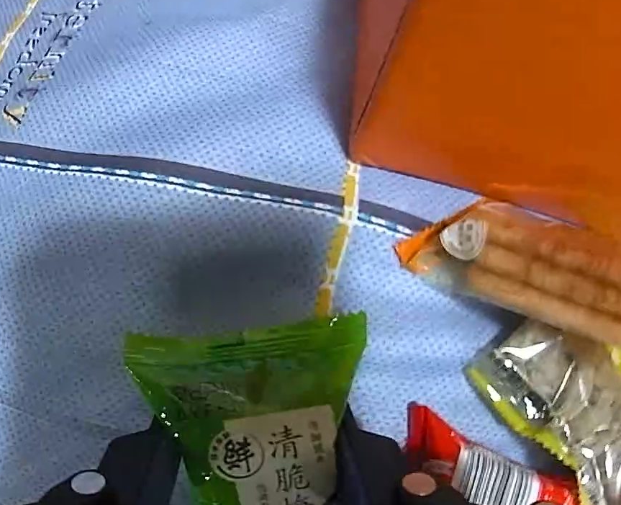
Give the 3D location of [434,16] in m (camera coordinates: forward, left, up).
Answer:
(0.080, -0.027, 0.049)

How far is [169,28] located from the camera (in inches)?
6.11

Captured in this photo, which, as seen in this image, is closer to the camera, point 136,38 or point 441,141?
point 441,141

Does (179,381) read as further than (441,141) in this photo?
No

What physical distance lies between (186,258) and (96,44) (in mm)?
101

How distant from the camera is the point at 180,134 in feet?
0.47

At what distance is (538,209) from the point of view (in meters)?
0.15

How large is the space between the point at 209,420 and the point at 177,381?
0.01 metres

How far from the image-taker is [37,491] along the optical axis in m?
0.10

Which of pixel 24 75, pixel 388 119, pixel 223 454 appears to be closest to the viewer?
pixel 223 454

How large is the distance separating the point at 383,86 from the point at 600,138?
0.06 metres

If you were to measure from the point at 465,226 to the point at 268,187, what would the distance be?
0.06 m

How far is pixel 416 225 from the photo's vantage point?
0.14 metres

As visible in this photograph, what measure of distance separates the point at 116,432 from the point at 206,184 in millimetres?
82

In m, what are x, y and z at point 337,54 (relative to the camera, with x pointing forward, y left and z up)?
(0.160, -0.012, 0.077)

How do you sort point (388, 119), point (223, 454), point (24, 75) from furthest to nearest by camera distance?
point (24, 75), point (388, 119), point (223, 454)

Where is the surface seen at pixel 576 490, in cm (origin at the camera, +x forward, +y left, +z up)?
(10.9, -8.9, -7.3)

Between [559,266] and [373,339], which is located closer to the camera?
[559,266]

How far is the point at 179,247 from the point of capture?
0.430 feet

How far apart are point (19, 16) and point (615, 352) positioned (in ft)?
0.89

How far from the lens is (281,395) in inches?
3.86

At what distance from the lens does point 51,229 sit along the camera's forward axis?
0.13 m

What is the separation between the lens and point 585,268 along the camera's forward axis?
97 mm
